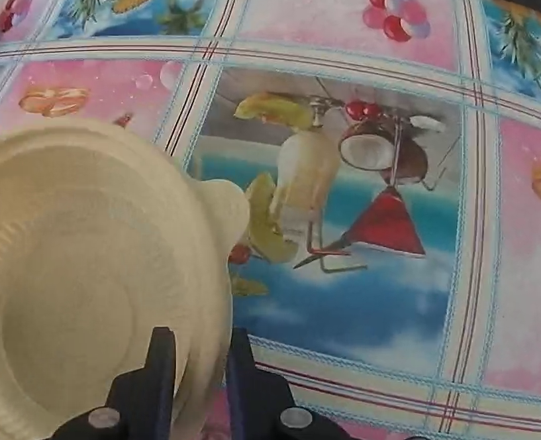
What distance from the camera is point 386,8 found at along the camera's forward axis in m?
0.20

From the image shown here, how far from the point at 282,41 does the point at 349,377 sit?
0.526ft

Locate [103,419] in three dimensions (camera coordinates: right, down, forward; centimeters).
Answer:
(-3.3, 4.1, 7.1)

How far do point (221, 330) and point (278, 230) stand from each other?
64 millimetres

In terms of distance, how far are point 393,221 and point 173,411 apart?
10.7 centimetres

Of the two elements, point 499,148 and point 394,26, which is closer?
point 499,148

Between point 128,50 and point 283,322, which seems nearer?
point 283,322

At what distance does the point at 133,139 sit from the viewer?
4.98 inches

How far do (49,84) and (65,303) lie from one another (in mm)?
138

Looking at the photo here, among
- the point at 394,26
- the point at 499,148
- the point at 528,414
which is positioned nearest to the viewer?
the point at 528,414

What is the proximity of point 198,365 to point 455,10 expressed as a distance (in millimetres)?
229

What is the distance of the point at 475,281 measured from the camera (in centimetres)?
14.6

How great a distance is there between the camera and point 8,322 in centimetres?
14.1

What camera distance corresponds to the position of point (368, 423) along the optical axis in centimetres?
12.9

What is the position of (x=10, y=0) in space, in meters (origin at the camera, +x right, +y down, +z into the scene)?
(-0.204, -0.187, 0.251)

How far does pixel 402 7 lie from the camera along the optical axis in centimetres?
20.1

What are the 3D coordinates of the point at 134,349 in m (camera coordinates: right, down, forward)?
(-0.049, 0.048, 0.138)

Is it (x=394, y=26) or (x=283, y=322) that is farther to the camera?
(x=394, y=26)

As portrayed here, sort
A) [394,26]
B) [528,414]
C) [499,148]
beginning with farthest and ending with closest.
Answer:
[394,26] > [499,148] > [528,414]

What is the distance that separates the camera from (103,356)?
0.454ft

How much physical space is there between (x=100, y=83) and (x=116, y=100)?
0.02m

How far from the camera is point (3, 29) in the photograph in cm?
24.0

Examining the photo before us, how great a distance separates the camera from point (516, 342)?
0.442 ft
